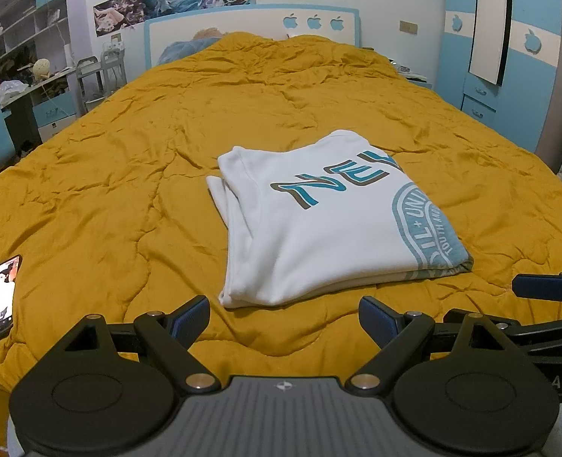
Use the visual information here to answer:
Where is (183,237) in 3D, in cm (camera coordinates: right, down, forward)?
(-10.7, 0.9, 29.6)

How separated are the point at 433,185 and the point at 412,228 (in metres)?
0.180

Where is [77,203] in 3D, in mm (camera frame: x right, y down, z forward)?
(-327, -41, 366)

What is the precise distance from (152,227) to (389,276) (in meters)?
0.265

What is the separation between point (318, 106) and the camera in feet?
2.374

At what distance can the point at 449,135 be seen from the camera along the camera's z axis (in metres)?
0.586

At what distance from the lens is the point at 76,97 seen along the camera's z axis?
138.5cm

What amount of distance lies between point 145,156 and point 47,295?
35.7 centimetres

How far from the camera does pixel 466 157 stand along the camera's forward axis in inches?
18.64

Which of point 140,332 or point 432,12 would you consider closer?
point 140,332

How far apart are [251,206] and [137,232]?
0.139 m

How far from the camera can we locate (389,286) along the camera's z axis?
0.780 feet

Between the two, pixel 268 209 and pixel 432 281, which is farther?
pixel 268 209

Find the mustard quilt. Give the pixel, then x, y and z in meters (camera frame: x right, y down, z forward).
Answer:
(132,192), at (-0.231, -0.056, 0.392)

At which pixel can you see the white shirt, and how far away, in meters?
(327, 230), 0.268 meters

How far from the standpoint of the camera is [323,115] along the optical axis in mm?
655

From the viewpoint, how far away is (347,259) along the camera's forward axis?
0.237 meters

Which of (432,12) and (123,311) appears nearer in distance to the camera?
(123,311)

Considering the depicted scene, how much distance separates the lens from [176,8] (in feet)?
4.807
